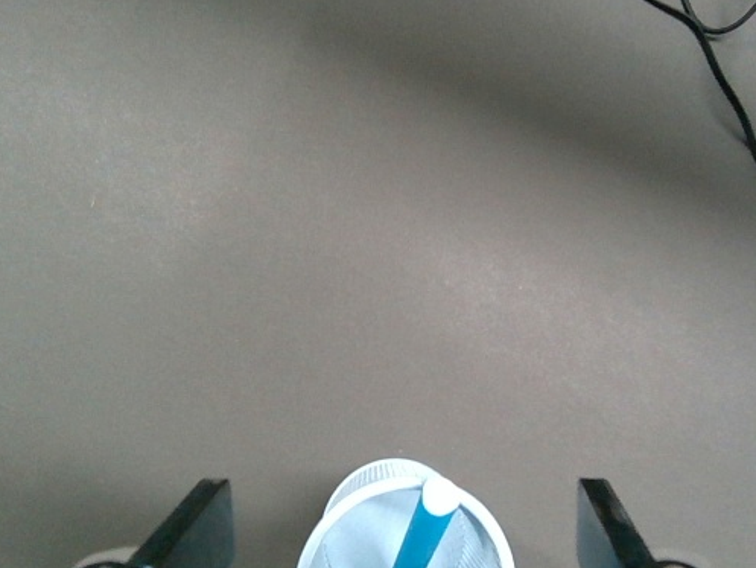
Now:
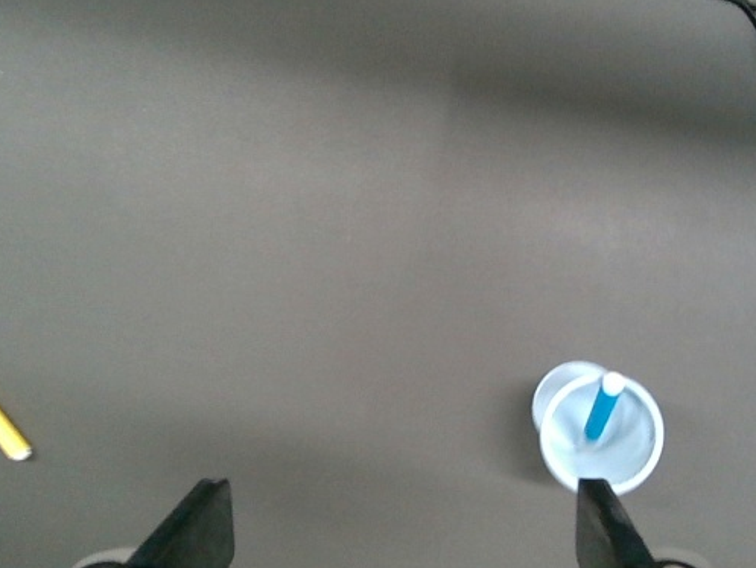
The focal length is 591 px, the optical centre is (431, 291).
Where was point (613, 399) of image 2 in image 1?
[441, 523]
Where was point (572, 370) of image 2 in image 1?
[389, 469]
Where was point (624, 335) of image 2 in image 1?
[482, 428]
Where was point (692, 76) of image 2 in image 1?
[624, 93]
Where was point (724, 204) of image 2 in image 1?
[646, 265]
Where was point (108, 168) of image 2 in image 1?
out of view
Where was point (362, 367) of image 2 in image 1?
[55, 410]
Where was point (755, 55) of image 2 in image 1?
[702, 87]
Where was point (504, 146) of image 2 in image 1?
[358, 123]
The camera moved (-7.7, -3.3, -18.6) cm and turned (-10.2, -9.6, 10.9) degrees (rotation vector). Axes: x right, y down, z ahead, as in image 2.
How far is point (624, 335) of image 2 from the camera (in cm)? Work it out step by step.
In image 1: (482, 428)
Lens distortion: small
Corrected for the turn = (482, 428) rotated by (10.2, 9.6, -10.9) degrees = (597, 302)
Disparity in y = 302 - 335 = -33 px
Pixels from centre = 302 - 291 = 11 px
Depth = (focal length × move down - pixels from centre × move ahead) / disparity = (591 × (-3.3) - 11 × (-18.6)) / (-33) = (-1950.3 - (-204.6)) / (-33) = -1745.7 / (-33) = 52.9 cm
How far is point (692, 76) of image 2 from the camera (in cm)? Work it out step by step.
In image 1: (624, 93)
Lens distortion: small
Corrected for the turn = (624, 93) rotated by (10.2, 9.6, -10.9) degrees = (704, -103)
Disparity in y = -103 - 76 = -179 px
Pixels from centre = -103 - 291 = -394 px
Depth = (focal length × move down - pixels from centre × move ahead) / disparity = (591 × (-3.3) - (-394) × (-18.6)) / (-179) = (-1950.3 - 7328.4) / (-179) = -9278.7 / (-179) = 51.8 cm
